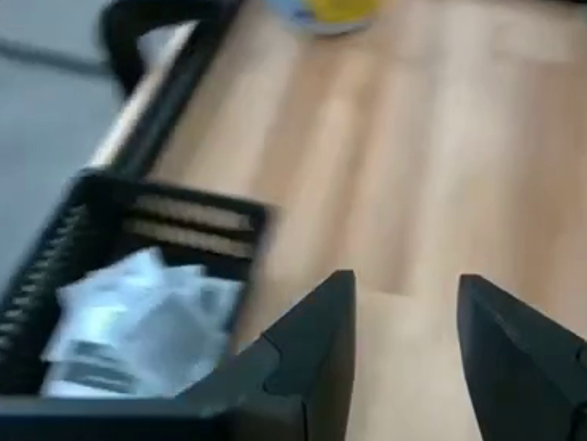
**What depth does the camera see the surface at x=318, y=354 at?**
70mm.

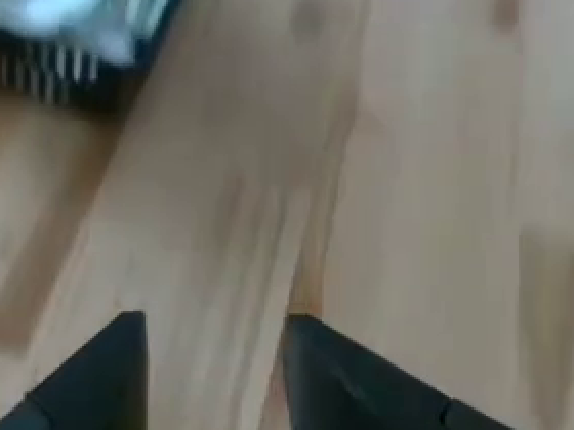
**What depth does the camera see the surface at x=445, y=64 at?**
359mm.

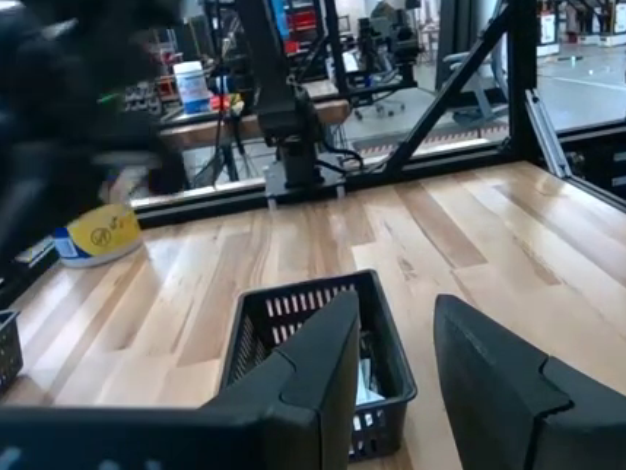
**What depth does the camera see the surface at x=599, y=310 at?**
350mm.

